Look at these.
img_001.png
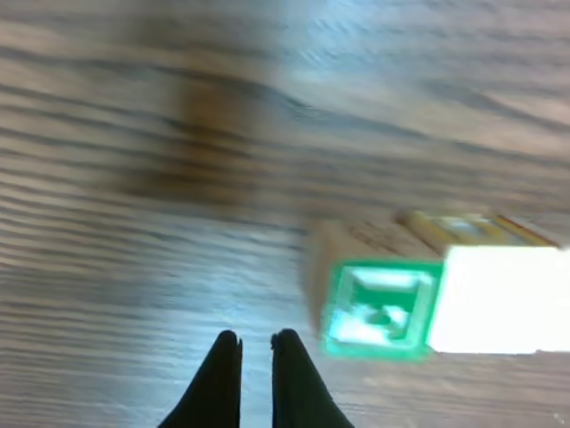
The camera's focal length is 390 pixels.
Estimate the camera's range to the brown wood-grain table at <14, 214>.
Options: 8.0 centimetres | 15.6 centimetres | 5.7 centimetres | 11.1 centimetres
11.1 centimetres

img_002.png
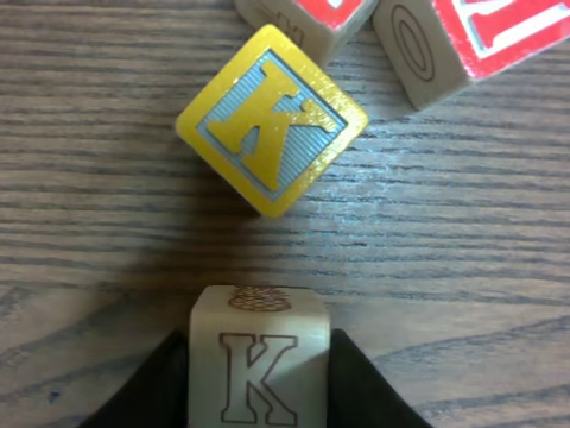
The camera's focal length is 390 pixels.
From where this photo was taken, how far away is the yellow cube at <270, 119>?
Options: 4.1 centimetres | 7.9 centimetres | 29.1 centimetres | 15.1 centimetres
7.9 centimetres

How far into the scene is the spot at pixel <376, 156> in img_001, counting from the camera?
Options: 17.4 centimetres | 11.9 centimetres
11.9 centimetres

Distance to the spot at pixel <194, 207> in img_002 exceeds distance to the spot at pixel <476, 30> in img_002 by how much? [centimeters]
2.9 centimetres

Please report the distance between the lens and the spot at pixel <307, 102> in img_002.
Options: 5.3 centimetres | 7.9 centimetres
7.9 centimetres

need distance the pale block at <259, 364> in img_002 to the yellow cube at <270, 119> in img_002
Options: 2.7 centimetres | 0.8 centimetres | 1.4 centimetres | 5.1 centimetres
5.1 centimetres

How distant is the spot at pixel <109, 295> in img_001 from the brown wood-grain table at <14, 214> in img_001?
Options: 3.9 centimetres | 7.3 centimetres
3.9 centimetres

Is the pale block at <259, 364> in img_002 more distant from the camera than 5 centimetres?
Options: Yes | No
Yes

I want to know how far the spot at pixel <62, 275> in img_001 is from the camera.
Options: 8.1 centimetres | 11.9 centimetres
11.9 centimetres

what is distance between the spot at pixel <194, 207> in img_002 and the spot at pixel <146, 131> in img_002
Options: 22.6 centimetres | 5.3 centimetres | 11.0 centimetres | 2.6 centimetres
2.6 centimetres

